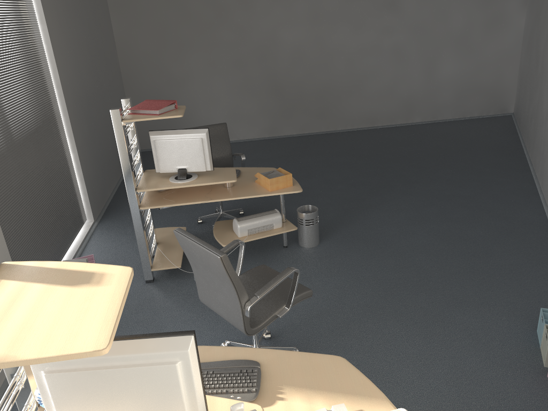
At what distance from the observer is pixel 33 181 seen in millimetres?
4172

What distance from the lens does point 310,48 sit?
318 inches

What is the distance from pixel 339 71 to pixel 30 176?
18.6 feet

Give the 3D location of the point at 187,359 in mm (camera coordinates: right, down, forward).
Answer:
(-266, 471, 1453)

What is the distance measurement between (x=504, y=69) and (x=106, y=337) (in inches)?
359

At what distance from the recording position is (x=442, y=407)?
276cm

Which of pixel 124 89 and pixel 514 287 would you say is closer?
pixel 514 287

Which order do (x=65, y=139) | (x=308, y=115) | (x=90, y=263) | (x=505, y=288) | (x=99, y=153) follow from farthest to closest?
(x=308, y=115), (x=99, y=153), (x=65, y=139), (x=505, y=288), (x=90, y=263)

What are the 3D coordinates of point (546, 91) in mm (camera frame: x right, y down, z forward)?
(3274, -1374, 5709)

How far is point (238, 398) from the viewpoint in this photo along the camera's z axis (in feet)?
6.35

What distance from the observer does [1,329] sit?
1.27 meters

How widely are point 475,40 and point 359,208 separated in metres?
4.83

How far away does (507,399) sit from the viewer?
9.11ft

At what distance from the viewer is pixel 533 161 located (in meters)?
6.19

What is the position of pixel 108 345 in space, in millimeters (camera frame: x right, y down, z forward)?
(-410, 349, 1178)

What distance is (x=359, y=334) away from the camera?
134 inches

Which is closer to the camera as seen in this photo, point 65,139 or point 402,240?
point 402,240

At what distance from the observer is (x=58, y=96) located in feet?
16.3

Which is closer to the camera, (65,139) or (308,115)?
(65,139)

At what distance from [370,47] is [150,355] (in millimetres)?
7709

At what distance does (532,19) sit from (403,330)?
625 centimetres

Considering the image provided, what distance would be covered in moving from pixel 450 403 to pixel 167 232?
313 cm

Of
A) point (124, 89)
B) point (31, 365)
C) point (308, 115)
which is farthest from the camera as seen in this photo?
point (308, 115)
